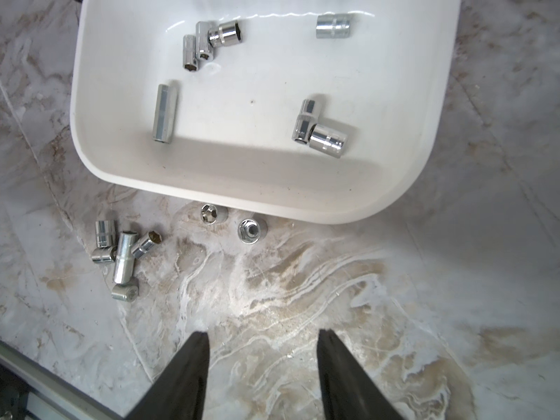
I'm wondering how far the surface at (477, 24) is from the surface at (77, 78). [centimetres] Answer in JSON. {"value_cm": 28.8}
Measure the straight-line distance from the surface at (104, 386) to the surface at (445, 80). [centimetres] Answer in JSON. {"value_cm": 38.3}
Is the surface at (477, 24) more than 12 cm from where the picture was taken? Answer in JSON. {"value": true}
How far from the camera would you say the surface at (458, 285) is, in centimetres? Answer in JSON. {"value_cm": 17.3}
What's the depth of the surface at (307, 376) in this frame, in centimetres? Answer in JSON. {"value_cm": 19.7}
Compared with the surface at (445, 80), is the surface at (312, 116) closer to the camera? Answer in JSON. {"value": false}
